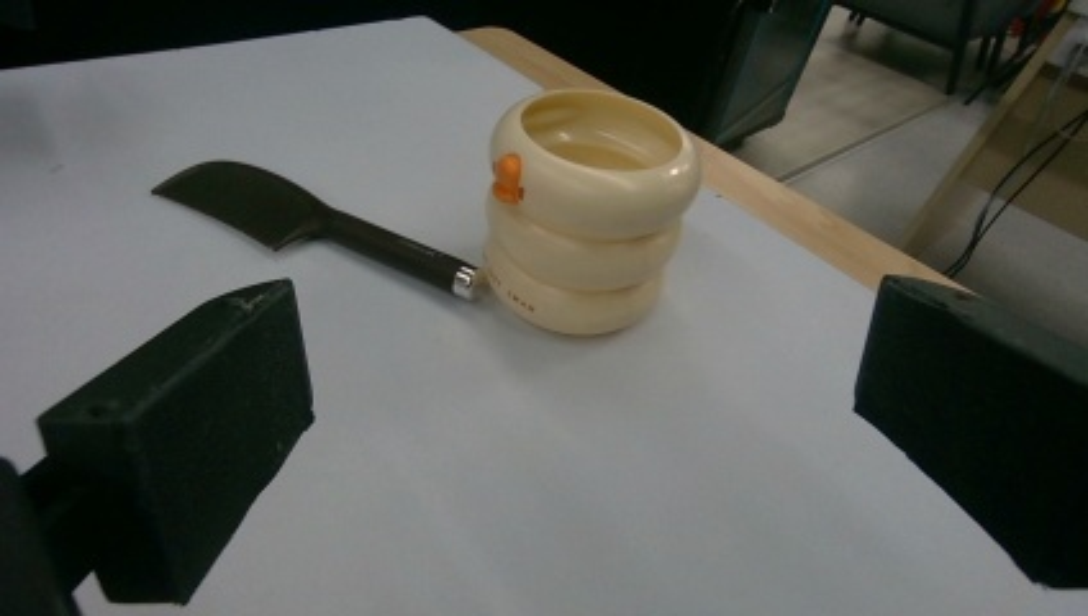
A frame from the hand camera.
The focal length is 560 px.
Q1. Tell me if the cup seen at (578, 191) is wider than 0.2 m.
A1. Nope

Q2. Can you tell me which is farther away, the cup seen at (578, 191) or the handle seen at (357, 234)?
A2. That would be the handle.

